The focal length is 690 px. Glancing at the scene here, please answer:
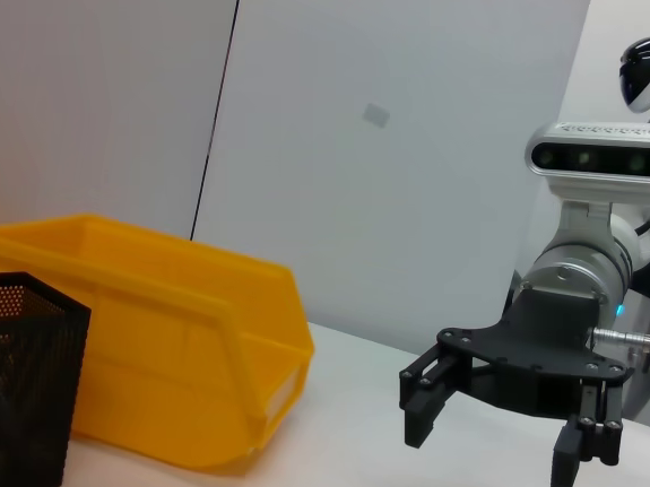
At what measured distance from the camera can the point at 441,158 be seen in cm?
81.9

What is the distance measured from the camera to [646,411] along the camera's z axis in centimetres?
192.2

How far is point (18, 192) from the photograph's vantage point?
0.555 meters

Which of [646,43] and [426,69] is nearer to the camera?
[426,69]

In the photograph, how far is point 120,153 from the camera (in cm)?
67.9

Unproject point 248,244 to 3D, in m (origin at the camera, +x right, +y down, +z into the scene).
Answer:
(-0.098, 0.001, 0.874)

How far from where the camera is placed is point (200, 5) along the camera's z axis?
2.465 ft

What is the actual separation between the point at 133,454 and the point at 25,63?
0.300 meters

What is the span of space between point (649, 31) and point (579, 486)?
2.039 m

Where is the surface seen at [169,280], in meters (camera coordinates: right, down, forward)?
(-0.127, 0.030, 0.562)

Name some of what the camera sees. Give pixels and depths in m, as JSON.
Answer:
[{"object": "trash can", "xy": [145, 330], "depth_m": 0.436}]

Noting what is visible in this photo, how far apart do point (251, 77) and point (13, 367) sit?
55.6 centimetres

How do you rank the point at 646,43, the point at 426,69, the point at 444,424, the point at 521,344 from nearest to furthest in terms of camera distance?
the point at 521,344, the point at 444,424, the point at 426,69, the point at 646,43

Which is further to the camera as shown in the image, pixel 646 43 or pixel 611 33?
pixel 611 33

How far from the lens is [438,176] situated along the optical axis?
82.3 centimetres

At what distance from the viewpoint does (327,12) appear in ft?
2.671

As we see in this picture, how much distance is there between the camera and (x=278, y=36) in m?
0.827

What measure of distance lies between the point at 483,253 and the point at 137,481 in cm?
52.3
